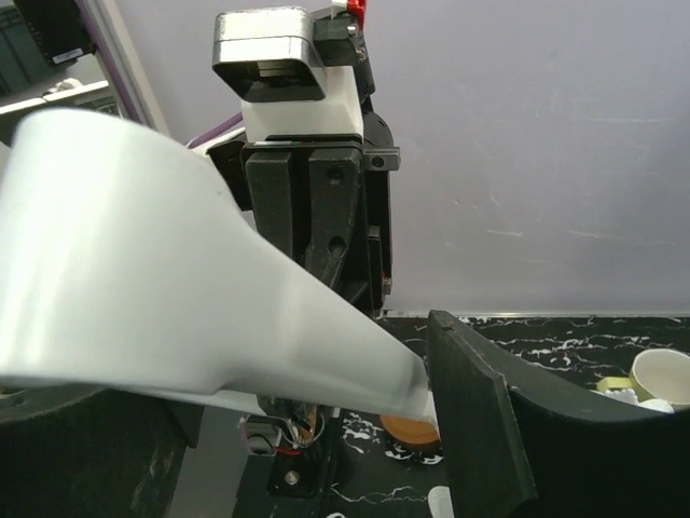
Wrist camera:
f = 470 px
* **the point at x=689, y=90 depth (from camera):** 60.6 centimeters
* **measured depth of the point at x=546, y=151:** 68.7 centimeters
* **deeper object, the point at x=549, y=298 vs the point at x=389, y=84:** the point at x=549, y=298
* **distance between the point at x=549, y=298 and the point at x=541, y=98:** 37.3 centimeters
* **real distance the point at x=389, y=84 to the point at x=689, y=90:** 39.1 centimeters
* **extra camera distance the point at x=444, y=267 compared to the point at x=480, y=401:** 75.5 centimeters
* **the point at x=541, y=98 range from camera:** 64.4 centimeters
